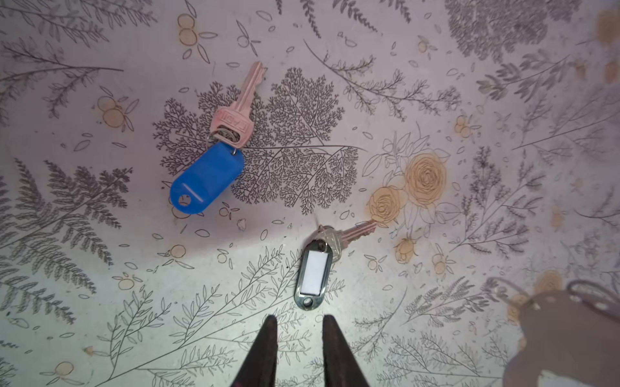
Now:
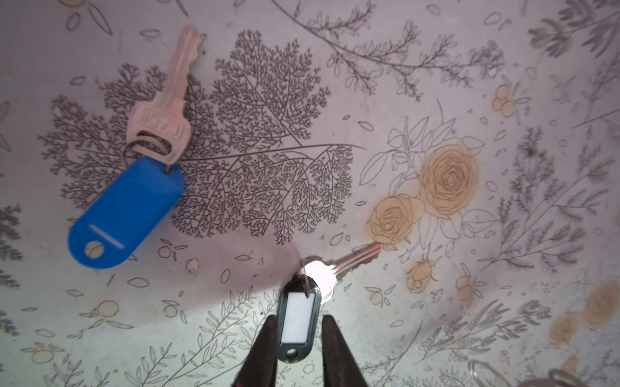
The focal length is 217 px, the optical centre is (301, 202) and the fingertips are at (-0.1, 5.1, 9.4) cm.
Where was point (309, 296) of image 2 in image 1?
[324, 254]
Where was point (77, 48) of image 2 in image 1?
[186, 70]
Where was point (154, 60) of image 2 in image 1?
[233, 81]
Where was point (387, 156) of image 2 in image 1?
[381, 157]
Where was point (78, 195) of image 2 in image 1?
[171, 165]
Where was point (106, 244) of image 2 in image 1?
[192, 198]
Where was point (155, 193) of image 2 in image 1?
[225, 167]
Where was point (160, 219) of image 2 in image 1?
[227, 185]
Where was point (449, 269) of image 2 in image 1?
[427, 247]
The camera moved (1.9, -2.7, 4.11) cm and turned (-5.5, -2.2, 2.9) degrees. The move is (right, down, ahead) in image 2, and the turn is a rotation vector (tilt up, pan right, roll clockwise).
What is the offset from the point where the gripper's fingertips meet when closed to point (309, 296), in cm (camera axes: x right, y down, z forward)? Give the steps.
Match in image 1: (324, 254)
Lens distortion: small
Without the rotation = (324, 254) rotated by (5.5, 2.2, -2.9) degrees = (334, 231)
Disparity in y = 231 - 296 = -65 px
Pixels from centre = 231 - 202 = 29 px
Depth = (focal length × move down - pixels from centre × move ahead) / disparity = (217 × (-2.7) - 29 × 4.11) / (-65) = (-585.9 - 119.19) / (-65) = -705.09 / (-65) = 10.8 cm
Right of the camera ≈ 0.4 cm
Down from the camera ≈ 4.4 cm
From the fingertips = (right, down, depth) - fingertips = (0.4, 4.4, 10.8) - (-0.1, 5.1, 9.4) = (0.5, -0.7, 1.4) cm
Would closing now pinch that exact spot? no
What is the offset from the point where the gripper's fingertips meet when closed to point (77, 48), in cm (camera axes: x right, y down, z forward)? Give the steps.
Match in image 1: (186, 70)
Lens distortion: small
Without the rotation = (186, 70) rotated by (5.5, 2.2, -2.9) degrees = (182, 49)
Disparity in x = 182 - 77 = 105 px
Pixels from centre = 182 - 301 = -119 px
Depth = (focal length × move right - pixels from centre × move ahead) / disparity = (217 × 1.9 - (-119) × 4.11) / 105 = (412.3 - (-489.09)) / 105 = 901.39 / 105 = 8.6 cm
Right of the camera ≈ -8.8 cm
Down from the camera ≈ -5.7 cm
From the fingertips = (right, down, depth) - fingertips = (-8.8, -5.7, 8.6) - (-0.1, 5.1, 9.4) = (-8.7, -10.8, -0.8) cm
Would closing now pinch that exact spot? no
